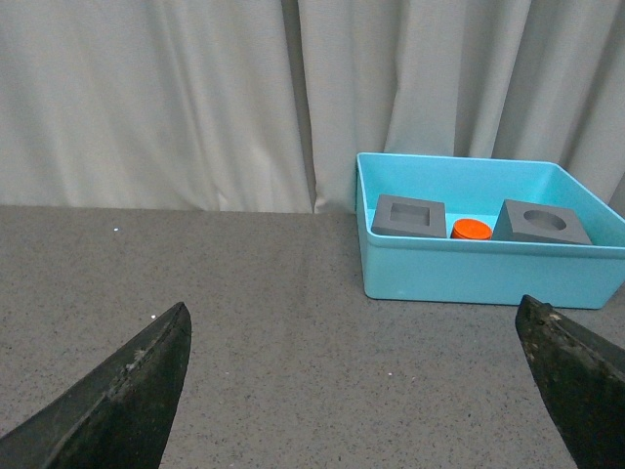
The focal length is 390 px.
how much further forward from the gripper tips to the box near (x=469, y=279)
11.6 in

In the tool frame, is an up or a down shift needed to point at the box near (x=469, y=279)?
Down

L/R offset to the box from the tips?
Right by 6.9 in

